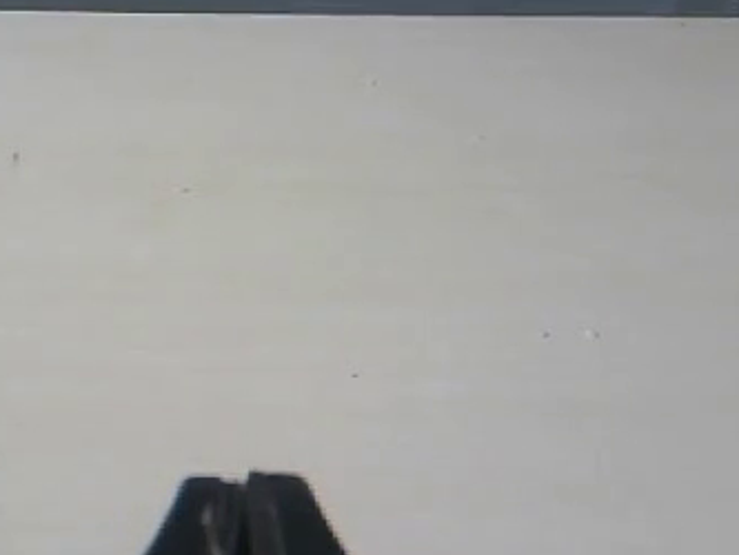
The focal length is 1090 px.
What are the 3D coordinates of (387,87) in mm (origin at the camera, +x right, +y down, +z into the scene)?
(9, -102, 593)

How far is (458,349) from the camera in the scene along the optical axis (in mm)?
418

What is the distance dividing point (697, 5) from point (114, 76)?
2.094 feet

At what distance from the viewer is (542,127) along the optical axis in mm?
570

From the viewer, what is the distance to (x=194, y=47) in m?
0.615

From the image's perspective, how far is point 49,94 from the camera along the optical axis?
1.824 feet

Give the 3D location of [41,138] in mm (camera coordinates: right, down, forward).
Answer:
(-159, -67, 517)

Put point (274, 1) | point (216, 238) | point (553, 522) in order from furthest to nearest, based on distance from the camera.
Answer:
point (274, 1)
point (216, 238)
point (553, 522)

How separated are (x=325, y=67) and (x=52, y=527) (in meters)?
0.347

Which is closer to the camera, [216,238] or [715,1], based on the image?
[216,238]

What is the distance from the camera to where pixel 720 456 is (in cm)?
38.7

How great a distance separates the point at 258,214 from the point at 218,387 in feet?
0.380

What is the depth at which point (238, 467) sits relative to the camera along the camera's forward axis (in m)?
0.358

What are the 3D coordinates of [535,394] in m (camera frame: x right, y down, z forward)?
(0.059, 0.042, 0.403)

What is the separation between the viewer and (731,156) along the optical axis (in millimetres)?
563

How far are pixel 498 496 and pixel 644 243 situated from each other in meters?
0.175

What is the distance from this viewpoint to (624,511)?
36.1 cm

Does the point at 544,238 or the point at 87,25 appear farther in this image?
the point at 87,25

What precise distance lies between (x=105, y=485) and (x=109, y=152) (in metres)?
0.215

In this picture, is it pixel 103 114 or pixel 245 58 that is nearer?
pixel 103 114

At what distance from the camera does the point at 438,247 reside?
473 mm

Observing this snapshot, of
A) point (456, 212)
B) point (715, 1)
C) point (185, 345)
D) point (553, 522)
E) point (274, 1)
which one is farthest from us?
point (715, 1)

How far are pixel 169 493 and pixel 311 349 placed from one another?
8.8 centimetres
